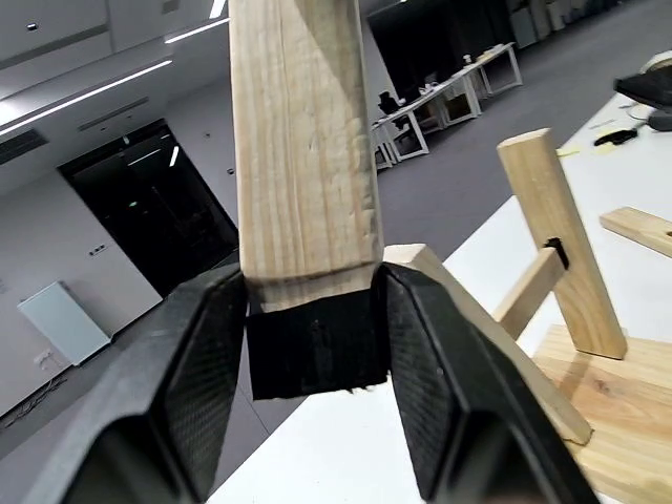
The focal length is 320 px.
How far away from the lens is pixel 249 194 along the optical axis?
0.296ft

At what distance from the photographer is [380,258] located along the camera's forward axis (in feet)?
0.292

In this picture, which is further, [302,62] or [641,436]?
[641,436]

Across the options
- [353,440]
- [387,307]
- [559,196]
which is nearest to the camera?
[387,307]

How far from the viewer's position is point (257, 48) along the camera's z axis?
3.53 inches

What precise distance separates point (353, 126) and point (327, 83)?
14 millimetres

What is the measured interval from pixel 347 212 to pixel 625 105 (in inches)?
39.21

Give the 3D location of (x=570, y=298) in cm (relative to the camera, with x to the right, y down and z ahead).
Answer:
(17.7, 2.4, 23.9)

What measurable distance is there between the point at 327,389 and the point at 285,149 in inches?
2.64

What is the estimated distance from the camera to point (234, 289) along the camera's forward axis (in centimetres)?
8.5

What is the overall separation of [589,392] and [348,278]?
26.2 centimetres

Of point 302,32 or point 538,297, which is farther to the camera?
point 538,297

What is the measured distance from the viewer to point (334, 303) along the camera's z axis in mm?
87

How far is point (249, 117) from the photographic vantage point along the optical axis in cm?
9.0

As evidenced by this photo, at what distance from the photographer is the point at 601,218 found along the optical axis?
424 millimetres

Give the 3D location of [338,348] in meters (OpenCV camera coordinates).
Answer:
(0.001, 0.022, 0.086)

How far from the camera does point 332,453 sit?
1.186 feet

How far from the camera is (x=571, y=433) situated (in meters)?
0.214

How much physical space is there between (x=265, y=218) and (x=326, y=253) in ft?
0.065

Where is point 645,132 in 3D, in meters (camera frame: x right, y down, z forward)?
(0.586, -0.252, 0.591)

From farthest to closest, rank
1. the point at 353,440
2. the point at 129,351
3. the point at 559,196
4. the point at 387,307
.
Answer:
the point at 353,440 → the point at 559,196 → the point at 387,307 → the point at 129,351

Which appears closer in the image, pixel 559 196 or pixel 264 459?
pixel 559 196
